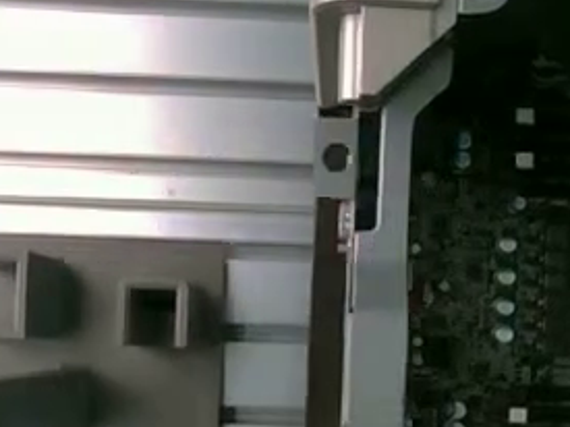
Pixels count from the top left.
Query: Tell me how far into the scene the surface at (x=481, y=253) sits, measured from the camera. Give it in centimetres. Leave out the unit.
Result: 37.7
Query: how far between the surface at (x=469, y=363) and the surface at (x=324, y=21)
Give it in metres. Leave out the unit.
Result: 0.185
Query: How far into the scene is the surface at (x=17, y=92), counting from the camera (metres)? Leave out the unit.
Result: 0.422
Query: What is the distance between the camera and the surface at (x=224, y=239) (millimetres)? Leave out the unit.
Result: 406
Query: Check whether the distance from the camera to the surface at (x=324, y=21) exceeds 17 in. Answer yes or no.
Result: No
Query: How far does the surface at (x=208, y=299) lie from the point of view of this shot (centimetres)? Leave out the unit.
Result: 39.6
